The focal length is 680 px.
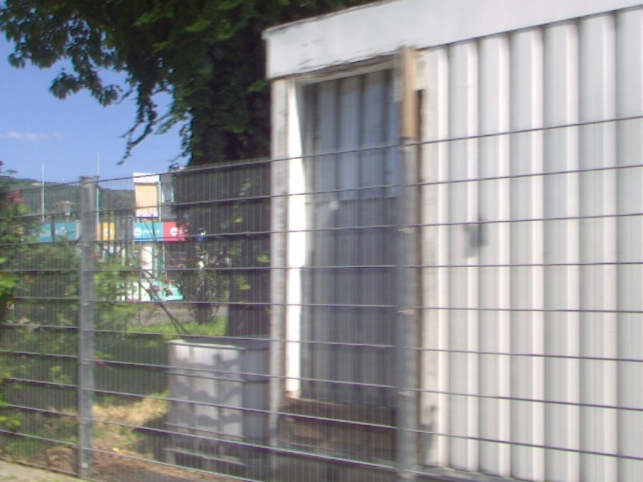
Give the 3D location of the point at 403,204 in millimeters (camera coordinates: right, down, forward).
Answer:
(423, -181, 3501)

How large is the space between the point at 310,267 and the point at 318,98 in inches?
43.6

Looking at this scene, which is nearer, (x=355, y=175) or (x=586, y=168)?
(x=586, y=168)

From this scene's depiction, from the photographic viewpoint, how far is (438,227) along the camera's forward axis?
396 cm

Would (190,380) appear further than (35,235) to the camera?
No

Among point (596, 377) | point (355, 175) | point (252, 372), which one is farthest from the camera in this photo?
point (252, 372)

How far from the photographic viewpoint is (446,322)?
154 inches

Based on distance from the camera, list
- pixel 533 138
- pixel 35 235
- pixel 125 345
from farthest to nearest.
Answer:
pixel 125 345, pixel 35 235, pixel 533 138

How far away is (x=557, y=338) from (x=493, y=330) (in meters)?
0.34

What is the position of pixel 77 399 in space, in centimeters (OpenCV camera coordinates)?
(-267, 168, 745)

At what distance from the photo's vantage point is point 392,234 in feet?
13.8

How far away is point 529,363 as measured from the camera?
11.8 ft

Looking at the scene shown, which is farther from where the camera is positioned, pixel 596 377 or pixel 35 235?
pixel 35 235

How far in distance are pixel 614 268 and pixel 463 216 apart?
2.84 feet

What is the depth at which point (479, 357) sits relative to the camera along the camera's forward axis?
3.69m

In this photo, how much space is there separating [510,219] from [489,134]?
496 millimetres

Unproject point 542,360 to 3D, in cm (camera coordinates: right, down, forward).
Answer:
(116, 60, 350)

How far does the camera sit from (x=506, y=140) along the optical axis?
3759 mm

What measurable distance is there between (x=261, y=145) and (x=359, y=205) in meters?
3.19

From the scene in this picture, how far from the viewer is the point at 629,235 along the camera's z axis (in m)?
3.38

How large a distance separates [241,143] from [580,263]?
15.4 ft

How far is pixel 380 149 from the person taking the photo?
14.2 feet

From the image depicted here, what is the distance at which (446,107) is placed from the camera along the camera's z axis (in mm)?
4007
